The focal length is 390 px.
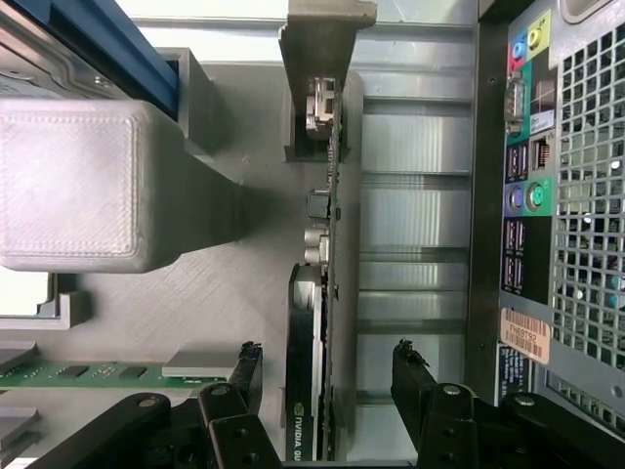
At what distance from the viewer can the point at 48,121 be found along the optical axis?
0.06 metres

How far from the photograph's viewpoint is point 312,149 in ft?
0.60

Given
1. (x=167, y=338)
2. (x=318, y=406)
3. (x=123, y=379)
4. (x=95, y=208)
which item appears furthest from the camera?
(x=167, y=338)

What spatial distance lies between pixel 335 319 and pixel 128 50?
0.491 ft

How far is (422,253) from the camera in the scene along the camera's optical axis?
0.21 metres

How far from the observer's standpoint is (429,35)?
0.21 meters

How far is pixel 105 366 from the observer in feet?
0.64

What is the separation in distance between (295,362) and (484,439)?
0.200ft

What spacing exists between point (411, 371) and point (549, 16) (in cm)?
15.5

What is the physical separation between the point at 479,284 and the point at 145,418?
0.16m

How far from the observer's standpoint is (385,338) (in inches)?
8.34

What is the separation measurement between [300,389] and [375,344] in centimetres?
9.2

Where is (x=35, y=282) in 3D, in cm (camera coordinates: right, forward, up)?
(-13.3, 18.3, -2.1)

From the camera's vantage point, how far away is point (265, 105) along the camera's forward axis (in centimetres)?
20.0

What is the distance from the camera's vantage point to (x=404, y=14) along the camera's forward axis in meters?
0.20

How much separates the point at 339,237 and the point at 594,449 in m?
0.14

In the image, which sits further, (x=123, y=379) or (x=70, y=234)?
(x=123, y=379)

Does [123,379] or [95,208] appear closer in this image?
[95,208]

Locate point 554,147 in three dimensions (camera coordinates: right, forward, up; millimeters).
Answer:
(99, 155, 37)

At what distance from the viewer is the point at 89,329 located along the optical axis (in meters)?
0.20

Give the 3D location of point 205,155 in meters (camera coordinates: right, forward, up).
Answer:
(-0.054, 0.196, 0.042)

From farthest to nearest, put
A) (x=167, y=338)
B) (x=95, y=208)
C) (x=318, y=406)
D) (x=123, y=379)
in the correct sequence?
1. (x=167, y=338)
2. (x=123, y=379)
3. (x=318, y=406)
4. (x=95, y=208)
